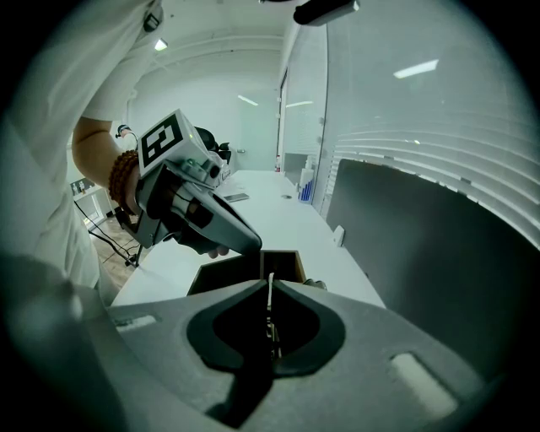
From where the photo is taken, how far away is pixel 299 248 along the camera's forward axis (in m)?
0.361

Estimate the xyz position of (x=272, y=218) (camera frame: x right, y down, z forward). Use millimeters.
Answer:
(0, 15, 496)

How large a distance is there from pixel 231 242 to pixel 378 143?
1.269 feet

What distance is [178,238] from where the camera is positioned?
0.468ft

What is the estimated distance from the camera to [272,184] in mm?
926

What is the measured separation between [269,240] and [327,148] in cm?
45.2

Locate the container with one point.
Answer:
(285, 263)

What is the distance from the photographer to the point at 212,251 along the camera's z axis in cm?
16.5

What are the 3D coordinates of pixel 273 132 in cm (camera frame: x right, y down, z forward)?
(3.1, -142.0, 195.6)

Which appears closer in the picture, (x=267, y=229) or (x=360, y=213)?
(x=360, y=213)

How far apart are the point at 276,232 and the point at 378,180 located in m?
0.323

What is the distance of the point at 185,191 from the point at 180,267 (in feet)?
0.808

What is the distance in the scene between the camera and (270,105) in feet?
5.728

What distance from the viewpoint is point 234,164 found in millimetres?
2201

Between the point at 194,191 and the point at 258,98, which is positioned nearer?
the point at 194,191

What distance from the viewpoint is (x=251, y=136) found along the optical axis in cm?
199.2

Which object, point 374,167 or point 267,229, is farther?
point 267,229

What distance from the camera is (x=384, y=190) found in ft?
0.685
